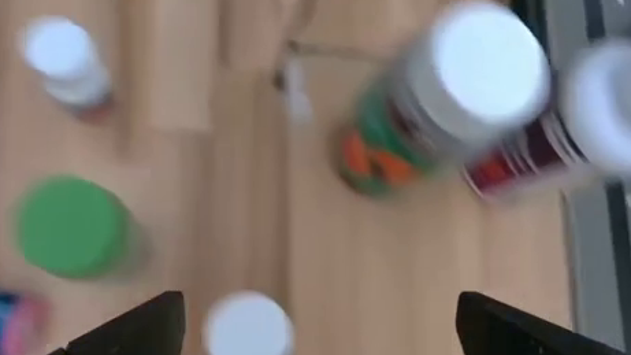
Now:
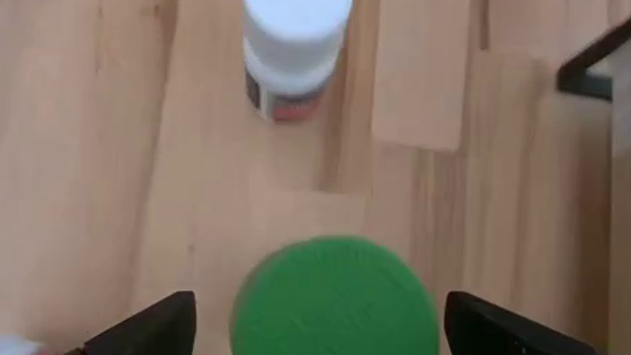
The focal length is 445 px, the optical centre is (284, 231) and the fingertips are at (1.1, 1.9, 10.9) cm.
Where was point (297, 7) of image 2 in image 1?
[63, 58]
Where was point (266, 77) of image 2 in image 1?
[60, 95]
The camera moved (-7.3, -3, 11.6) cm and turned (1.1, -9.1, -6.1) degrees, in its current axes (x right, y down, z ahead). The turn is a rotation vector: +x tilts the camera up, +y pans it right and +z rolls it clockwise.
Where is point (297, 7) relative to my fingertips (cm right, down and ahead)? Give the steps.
Same point in image 1: (63, 58)
Lens distortion: small
Without the rotation = (63, 58) rotated by (-1.1, 9.1, 6.1) degrees = (164, 60)
Shift in x = 164 - 297 = -133 px
Pixels from centre = 164 - 284 = -120 px
Depth = (focal length * move right - pixels from centre * move ahead) / shift = (445 * (-7.3) - (-120) * 11.6) / (-133) = (-3248.5 - (-1392)) / (-133) = -1856.5 / (-133) = 14.0 cm
Right of the camera = (x - centre x) * depth / focal length = (297 - 284) * 14.0 / 445 = 0.4 cm
Down from the camera = (y - centre y) * depth / focal length = (7 - 231) * 14.0 / 445 = -7.0 cm
Offset = (right, down, depth) - fingertips = (0.4, -7.0, 14.0) - (1.1, 1.9, 10.9) = (-0.7, -8.9, 3.1) cm
Between the fingers? no
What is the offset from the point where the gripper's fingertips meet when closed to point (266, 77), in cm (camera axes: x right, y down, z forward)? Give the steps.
Same point in image 1: (60, 95)
Lens distortion: small
Without the rotation = (60, 95) rotated by (-1.1, 9.1, 6.1) degrees = (157, 94)
Shift in x = 157 - 266 = -109 px
Pixels from centre = 157 - 284 = -127 px
Depth = (focal length * move right - pixels from centre * move ahead) / shift = (445 * (-7.3) - (-127) * 11.6) / (-109) = (-3248.5 - (-1473.2)) / (-109) = -1775.3 / (-109) = 16.3 cm
Right of the camera = (x - centre x) * depth / focal length = (266 - 284) * 16.3 / 445 = -0.7 cm
Down from the camera = (y - centre y) * depth / focal length = (77 - 231) * 16.3 / 445 = -5.6 cm
Offset = (right, down, depth) - fingertips = (-0.7, -5.6, 16.3) - (1.1, 1.9, 10.9) = (-1.8, -7.5, 5.4) cm
Between the fingers? no
